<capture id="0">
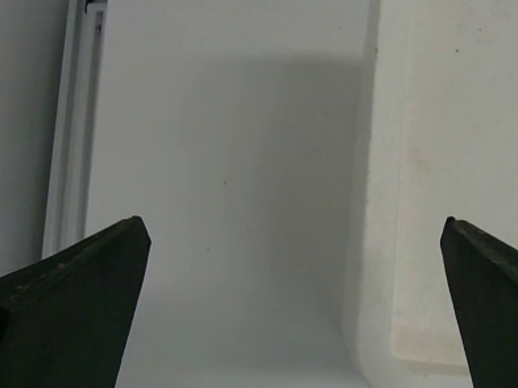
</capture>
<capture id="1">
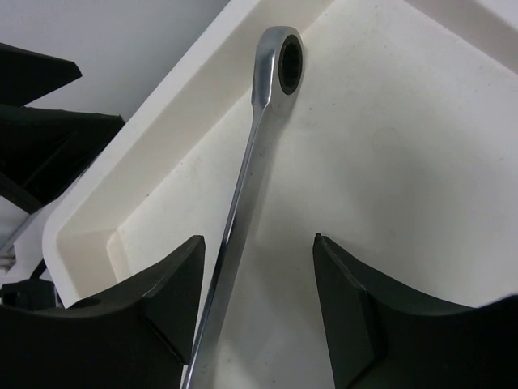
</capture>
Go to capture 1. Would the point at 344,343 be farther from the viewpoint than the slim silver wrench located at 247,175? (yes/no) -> no
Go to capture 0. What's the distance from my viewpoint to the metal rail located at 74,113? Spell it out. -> five hundred eighty-seven millimetres
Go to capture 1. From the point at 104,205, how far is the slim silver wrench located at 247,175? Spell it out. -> one hundred seven millimetres
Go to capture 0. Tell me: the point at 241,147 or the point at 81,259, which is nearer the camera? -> the point at 81,259
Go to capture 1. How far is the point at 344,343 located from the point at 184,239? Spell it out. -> one hundred twenty-eight millimetres
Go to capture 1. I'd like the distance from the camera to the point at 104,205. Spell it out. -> two hundred six millimetres
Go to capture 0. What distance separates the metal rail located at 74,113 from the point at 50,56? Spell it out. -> one hundred nine millimetres
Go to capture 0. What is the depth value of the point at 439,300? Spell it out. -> two hundred thirty-six millimetres
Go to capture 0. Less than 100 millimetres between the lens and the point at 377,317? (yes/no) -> no
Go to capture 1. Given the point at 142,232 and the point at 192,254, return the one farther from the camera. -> the point at 142,232
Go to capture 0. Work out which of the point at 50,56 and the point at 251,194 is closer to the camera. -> the point at 251,194
